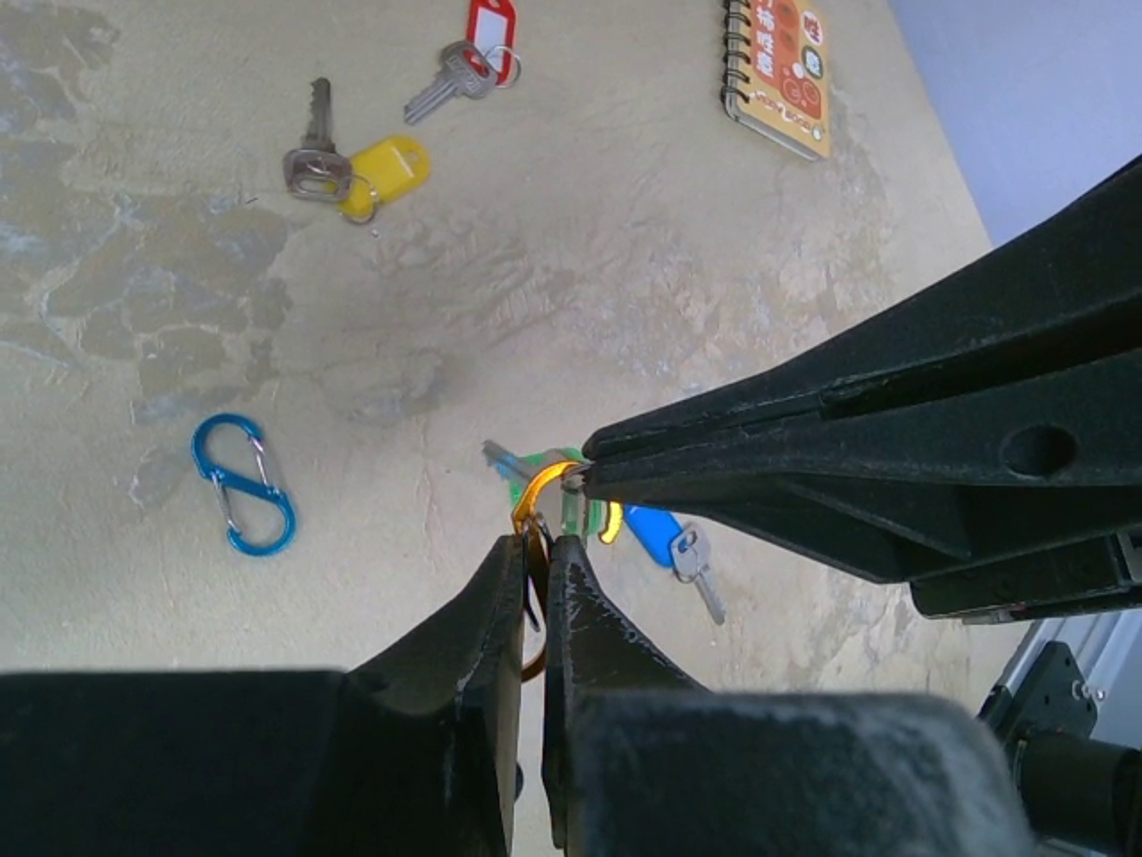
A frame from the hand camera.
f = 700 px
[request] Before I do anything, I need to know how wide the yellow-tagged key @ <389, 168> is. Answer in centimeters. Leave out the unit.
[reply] 2.2
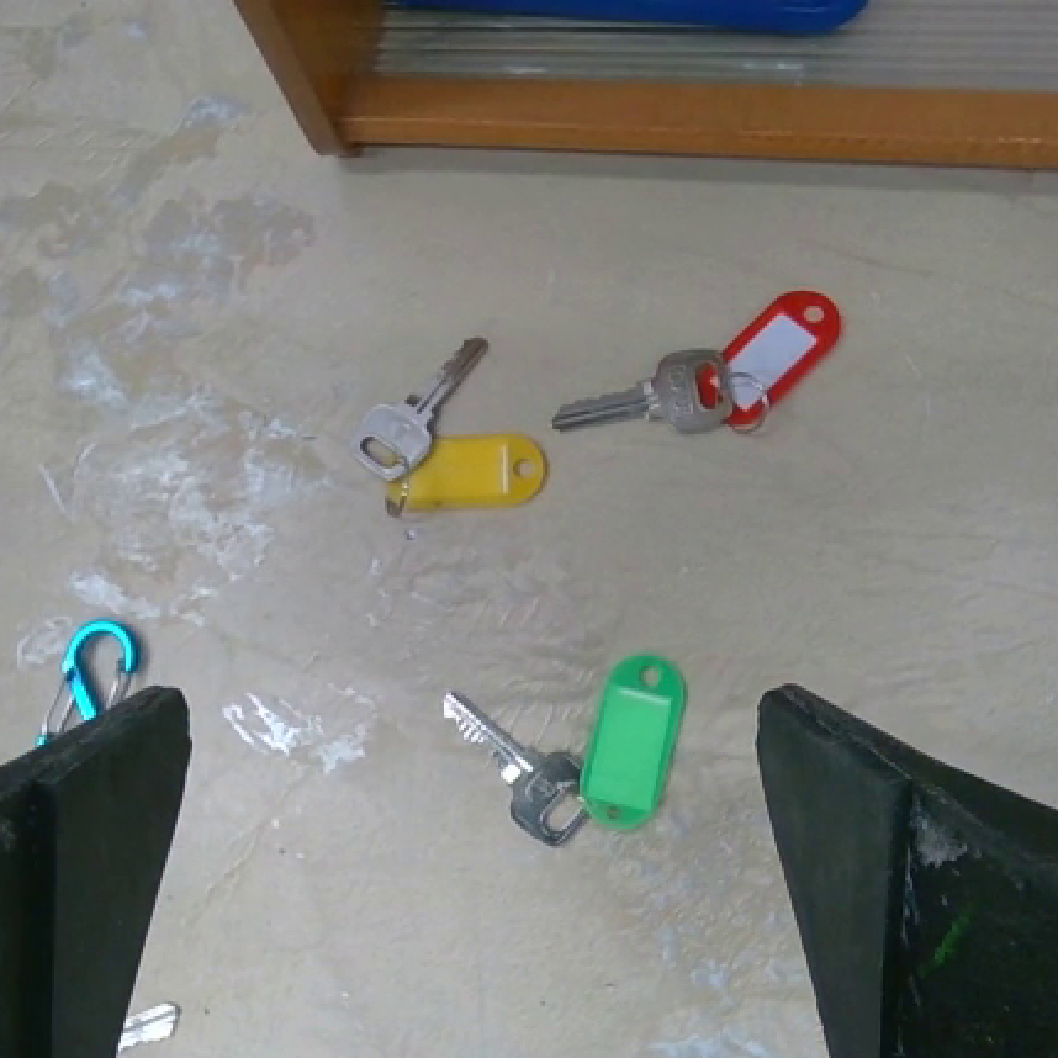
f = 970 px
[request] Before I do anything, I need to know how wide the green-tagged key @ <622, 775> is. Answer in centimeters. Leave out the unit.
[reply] 2.2
